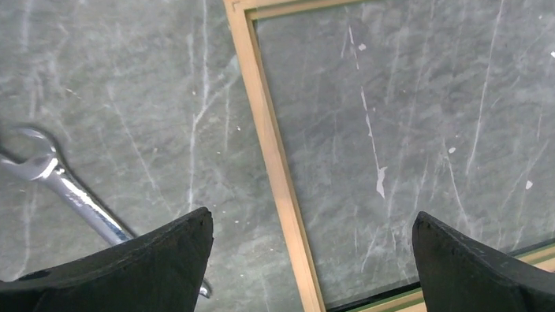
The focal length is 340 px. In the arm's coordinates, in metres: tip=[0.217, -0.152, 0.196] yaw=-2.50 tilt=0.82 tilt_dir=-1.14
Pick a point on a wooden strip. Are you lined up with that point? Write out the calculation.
Wooden strip: at (240, 24)
Spot straight below the gripper: (280, 179)
Gap right in the picture ≈ -0.034 m
Gap up in the picture ≈ 0.134 m
Picture right, in the arm's axes = (cos(yaw), sin(yaw)) = (cos(-2.50), sin(-2.50)) = (-0.801, -0.598)
Picture up, in the arm's axes = (-sin(yaw), cos(yaw)) = (0.598, -0.801)
Move = gap right × picture right + gap up × picture up = -0.034 × (-0.801, -0.598) + 0.134 × (0.598, -0.801) = (0.107, -0.087) m
New position = tip + move = (0.217, -0.152) + (0.107, -0.087) = (0.324, -0.239) m
Length of the move = √(0.107² + (-0.087)²) = 0.138 m
Lined up (within 0.02 m)? 0.138 ≥ 0.02, so no
